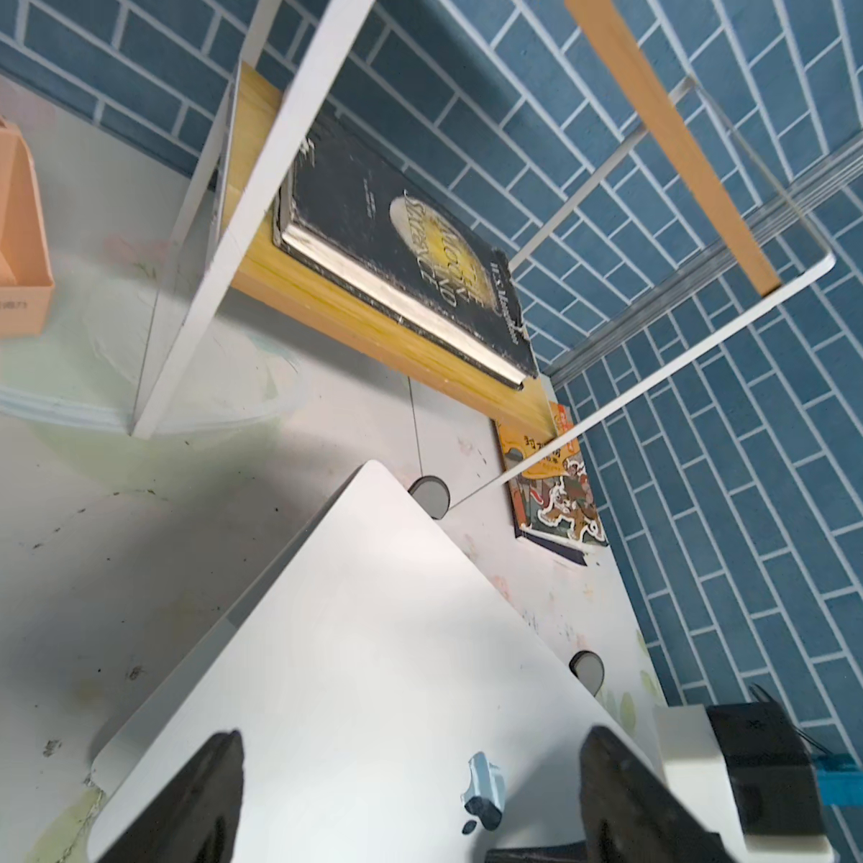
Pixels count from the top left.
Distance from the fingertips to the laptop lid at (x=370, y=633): 15.4 cm.
